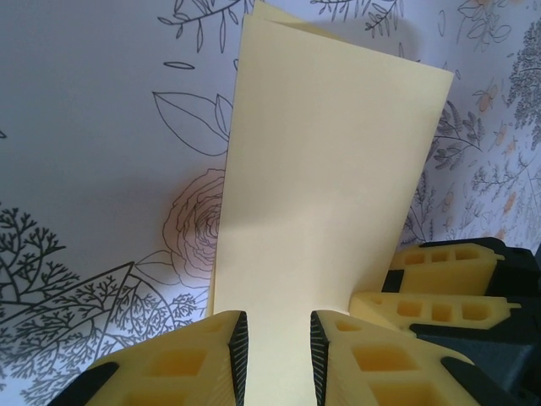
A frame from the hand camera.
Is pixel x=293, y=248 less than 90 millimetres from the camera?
no
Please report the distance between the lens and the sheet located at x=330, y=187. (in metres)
Its depth is about 0.130 metres.
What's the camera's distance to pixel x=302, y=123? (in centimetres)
Looks like 11.2 centimetres.
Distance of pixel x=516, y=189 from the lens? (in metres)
0.289 metres, roughly.
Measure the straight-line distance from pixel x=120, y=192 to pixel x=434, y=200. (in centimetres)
Just about 17.5 centimetres.
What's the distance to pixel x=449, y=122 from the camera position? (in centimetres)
About 17.6 centimetres from the camera.
